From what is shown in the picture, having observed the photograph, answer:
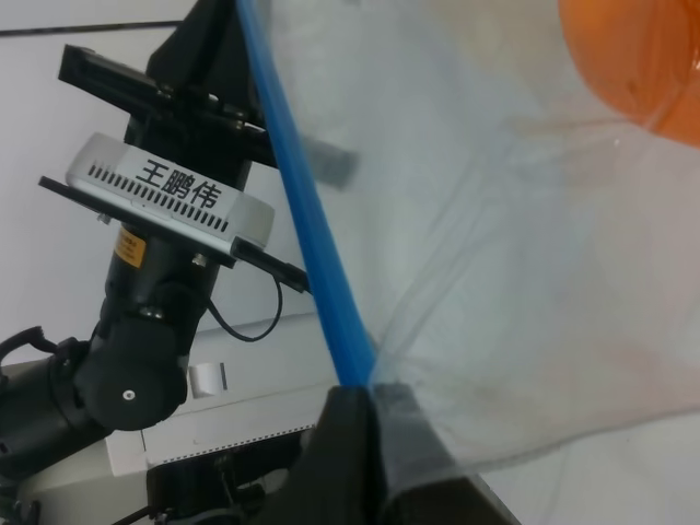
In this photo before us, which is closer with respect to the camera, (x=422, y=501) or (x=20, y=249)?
(x=422, y=501)

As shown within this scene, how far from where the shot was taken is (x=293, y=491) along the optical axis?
83 mm

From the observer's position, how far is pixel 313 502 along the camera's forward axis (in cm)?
8.1

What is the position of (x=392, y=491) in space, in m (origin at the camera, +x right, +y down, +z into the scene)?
(0.005, 0.029, 0.085)

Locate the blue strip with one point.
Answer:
[307,219]

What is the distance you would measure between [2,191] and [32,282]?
4.21 inches

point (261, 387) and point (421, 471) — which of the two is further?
point (261, 387)

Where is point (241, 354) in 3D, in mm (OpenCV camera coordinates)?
(-182, 150, 1090)

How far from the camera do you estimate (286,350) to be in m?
1.116

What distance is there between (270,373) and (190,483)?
85.5cm

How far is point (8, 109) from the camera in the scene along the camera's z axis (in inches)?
26.02

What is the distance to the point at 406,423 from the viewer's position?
0.100m

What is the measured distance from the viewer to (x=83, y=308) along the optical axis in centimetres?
77.3

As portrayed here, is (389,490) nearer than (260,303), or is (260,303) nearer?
(389,490)

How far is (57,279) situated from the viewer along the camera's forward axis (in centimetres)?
74.7

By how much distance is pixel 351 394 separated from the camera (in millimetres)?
111

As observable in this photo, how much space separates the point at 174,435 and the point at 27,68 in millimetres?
665

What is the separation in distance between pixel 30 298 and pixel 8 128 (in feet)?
0.625
